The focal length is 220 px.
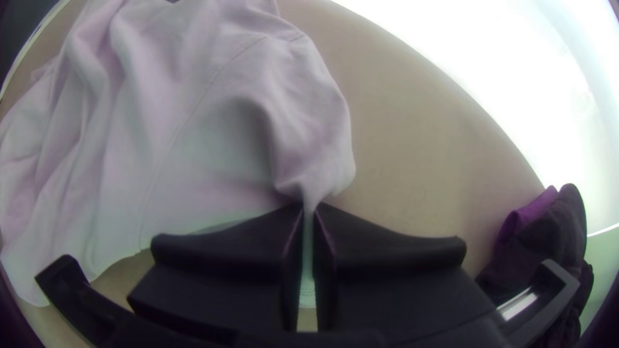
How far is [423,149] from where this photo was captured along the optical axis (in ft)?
0.480

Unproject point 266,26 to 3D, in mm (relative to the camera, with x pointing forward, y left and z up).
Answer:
(146, 33, 90)

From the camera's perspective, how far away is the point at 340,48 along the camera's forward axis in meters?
0.169

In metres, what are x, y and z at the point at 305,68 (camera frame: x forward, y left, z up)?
(0.136, 0.003, 0.051)

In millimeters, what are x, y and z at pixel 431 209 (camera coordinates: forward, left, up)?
(132, -83, -42)

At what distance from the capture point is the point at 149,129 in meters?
0.116

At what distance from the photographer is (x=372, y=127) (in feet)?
0.481

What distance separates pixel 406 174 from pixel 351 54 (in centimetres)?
10.4

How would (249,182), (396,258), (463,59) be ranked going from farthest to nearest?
(463,59) → (249,182) → (396,258)

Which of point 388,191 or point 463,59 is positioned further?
point 463,59

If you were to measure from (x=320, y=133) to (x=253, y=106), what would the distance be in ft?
0.131

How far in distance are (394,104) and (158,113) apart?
6.64 inches

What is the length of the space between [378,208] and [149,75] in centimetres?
18.5

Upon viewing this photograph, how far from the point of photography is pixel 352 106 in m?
0.151

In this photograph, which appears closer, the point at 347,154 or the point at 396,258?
the point at 396,258

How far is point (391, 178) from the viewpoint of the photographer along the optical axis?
0.446ft

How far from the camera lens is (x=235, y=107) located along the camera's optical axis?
0.122m

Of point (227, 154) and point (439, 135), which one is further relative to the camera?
point (439, 135)

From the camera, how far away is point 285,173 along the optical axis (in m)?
0.108

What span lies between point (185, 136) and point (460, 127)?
21.1cm

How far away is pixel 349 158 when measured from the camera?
128mm

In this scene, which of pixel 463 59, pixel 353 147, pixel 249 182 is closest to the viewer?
pixel 249 182

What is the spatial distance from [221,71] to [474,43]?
298 mm
